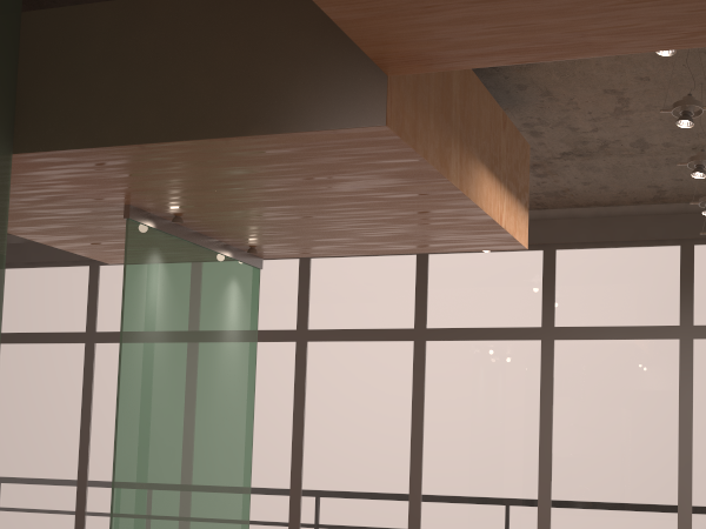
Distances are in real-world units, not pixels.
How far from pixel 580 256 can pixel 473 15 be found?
4850 millimetres

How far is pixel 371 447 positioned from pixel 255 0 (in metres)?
4.84

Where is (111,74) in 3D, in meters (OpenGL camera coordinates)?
(-0.91, 0.71, -4.12)

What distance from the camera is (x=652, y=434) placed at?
23.9ft

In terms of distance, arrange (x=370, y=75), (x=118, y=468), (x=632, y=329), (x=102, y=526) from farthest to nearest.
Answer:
(x=102, y=526)
(x=632, y=329)
(x=118, y=468)
(x=370, y=75)

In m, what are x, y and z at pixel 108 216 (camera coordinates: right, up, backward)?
(-1.19, 0.23, -5.27)

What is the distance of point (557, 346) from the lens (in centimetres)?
769

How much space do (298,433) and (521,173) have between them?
3.67m

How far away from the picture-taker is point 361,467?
8109mm

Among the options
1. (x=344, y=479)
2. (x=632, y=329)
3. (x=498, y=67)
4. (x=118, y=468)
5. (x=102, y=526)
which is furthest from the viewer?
(x=102, y=526)

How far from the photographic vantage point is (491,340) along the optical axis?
7.89 metres

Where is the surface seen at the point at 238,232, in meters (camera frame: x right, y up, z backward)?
(-0.59, 0.16, -5.49)

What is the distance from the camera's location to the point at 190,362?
17.8ft

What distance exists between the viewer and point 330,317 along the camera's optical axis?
27.7ft

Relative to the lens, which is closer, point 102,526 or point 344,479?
point 344,479

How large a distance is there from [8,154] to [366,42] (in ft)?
5.35

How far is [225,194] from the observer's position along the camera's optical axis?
4.71m

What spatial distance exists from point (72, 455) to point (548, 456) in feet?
13.9

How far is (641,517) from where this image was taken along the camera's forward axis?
23.7 feet

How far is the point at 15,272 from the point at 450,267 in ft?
13.6

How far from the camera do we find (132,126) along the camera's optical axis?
4042 mm

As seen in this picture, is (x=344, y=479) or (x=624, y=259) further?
(x=344, y=479)

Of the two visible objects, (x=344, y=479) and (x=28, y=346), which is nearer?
(x=344, y=479)
